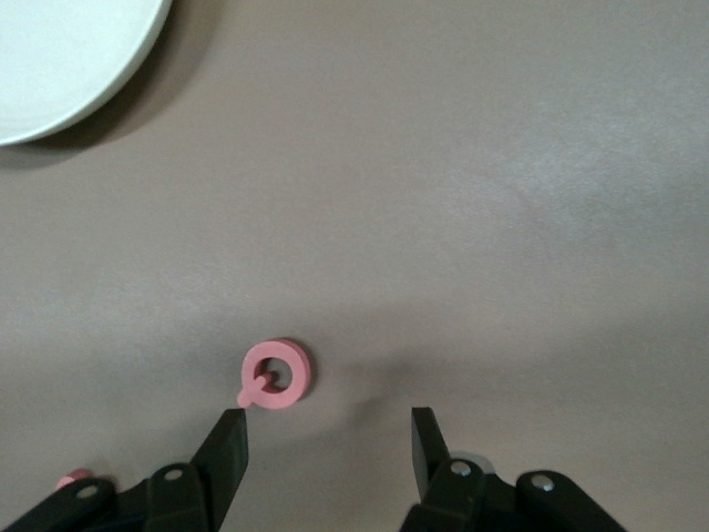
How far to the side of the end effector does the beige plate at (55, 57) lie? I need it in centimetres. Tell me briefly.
Around 14.7 centimeters left.

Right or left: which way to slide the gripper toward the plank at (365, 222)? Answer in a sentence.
I don't see the plank anywhere in the frame.

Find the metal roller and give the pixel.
This image doesn't seem to have a metal roller in it.

